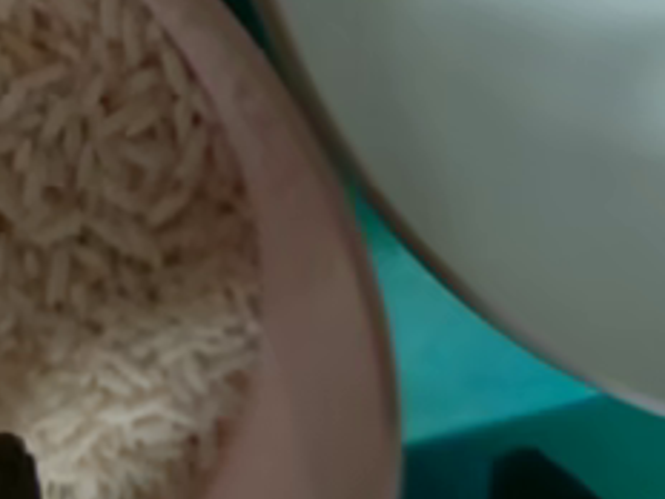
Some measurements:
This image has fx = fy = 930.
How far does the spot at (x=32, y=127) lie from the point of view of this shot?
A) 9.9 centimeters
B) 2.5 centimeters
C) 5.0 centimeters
A)
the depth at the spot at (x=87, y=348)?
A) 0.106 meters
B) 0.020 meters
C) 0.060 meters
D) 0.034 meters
A)
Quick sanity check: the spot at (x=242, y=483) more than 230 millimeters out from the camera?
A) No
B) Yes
A)
